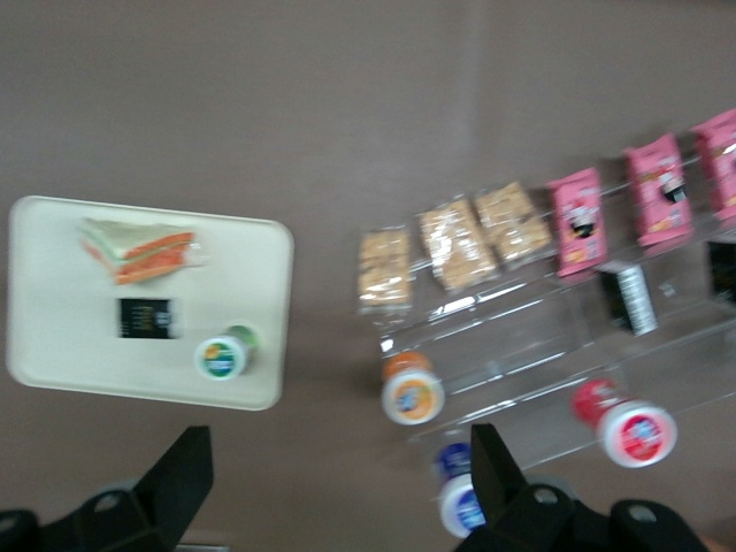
Prompt: In the end effector frame, what up/down move lines me up with the blue bottle near <462, 496>?
Response: 173 millimeters down

Prompt: Project the fingertip-to-blue bottle near <462, 496> vector onto the approach axis: how long is it?
Response: 219 millimeters

Prompt: Determine the left-right offset of the blue bottle near <462, 496> from the fingertips.
Response: 89 millimeters to the right

